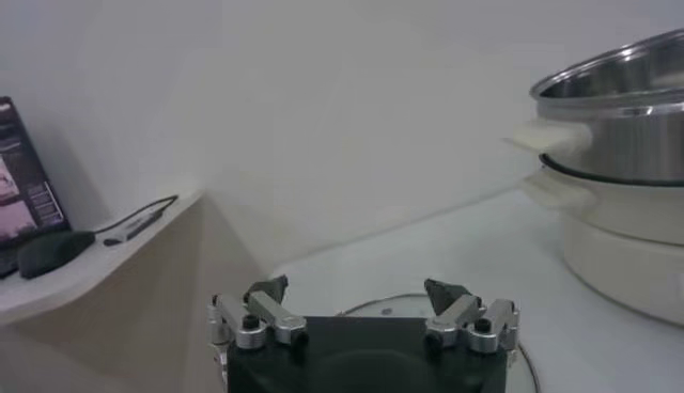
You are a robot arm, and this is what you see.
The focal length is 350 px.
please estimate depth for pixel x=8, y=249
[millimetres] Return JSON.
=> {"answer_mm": 648}
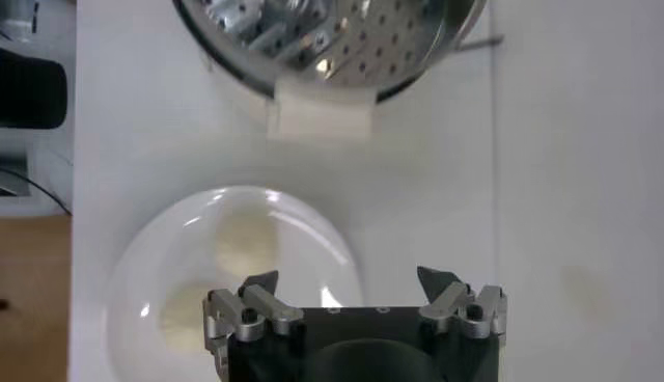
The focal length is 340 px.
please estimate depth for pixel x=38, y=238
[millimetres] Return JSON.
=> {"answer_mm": 1025}
